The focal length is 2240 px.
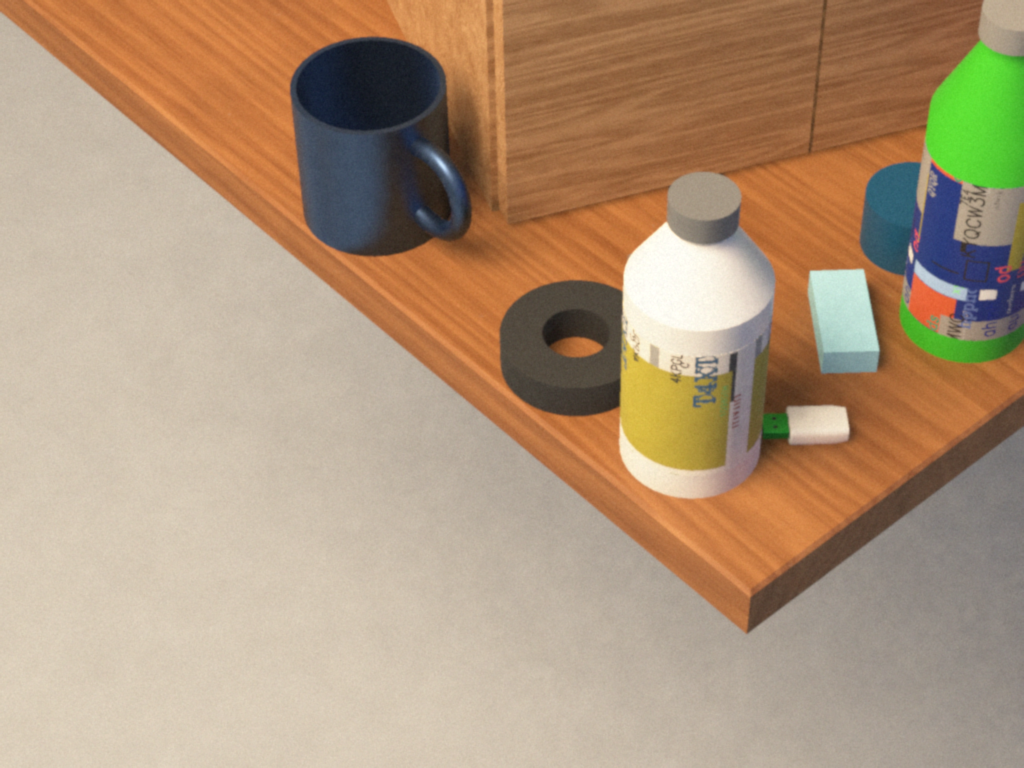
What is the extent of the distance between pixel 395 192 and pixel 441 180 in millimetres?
33

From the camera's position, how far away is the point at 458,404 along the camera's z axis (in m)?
2.230

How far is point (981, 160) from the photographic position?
3.183 ft

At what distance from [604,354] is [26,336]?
1.380 metres

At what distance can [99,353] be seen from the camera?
2.288 metres

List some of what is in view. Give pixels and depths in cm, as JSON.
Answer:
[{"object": "mug", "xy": [376, 168], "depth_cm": 107.4}]

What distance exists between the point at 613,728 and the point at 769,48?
0.974m

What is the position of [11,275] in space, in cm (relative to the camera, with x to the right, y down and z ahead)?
(-52.9, -11.5, 237.1)

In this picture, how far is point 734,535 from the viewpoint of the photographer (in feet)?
3.236

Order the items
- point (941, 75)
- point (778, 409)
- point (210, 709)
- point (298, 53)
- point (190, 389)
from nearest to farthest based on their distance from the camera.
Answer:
point (778, 409) → point (941, 75) → point (298, 53) → point (210, 709) → point (190, 389)

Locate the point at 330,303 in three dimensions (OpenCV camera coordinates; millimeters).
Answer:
(-189, -84, 2334)

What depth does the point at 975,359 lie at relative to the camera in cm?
105.5

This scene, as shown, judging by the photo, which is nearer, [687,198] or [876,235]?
[687,198]

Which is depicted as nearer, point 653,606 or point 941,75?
point 941,75

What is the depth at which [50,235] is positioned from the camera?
2414mm

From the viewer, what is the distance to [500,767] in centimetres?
193.0

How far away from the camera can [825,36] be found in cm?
110.8

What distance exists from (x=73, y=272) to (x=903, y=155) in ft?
4.535
